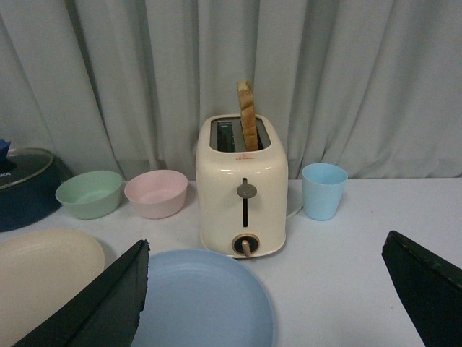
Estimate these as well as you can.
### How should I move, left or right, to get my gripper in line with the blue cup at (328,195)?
right

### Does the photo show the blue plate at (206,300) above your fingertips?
no

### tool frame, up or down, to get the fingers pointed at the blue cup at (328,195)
down

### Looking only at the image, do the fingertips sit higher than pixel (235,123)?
no

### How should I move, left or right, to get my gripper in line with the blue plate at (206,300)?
left

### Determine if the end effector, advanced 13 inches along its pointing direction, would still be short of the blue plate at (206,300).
no

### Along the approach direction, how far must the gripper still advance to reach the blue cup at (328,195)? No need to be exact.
13 inches

